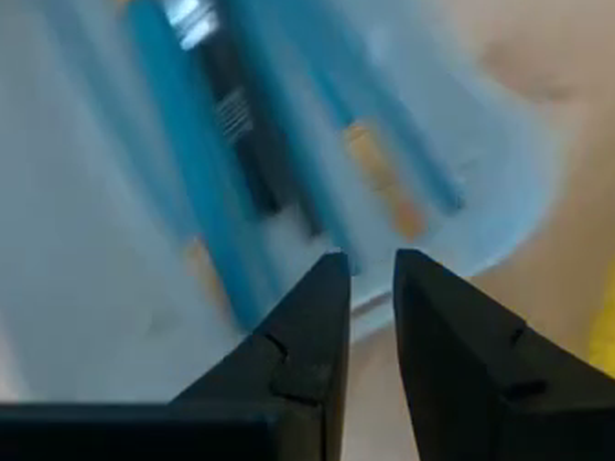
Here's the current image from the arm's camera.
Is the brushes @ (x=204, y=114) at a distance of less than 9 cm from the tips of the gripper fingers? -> No
